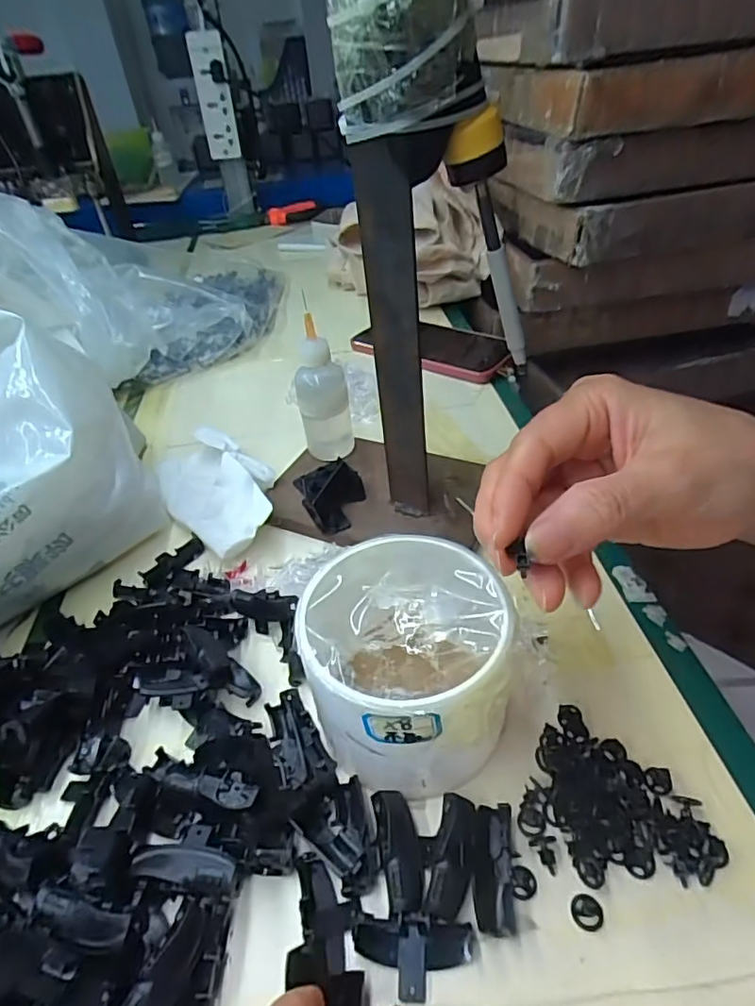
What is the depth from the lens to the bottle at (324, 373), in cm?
38.5
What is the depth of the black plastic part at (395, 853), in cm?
21.3
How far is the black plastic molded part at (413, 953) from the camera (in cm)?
18.9
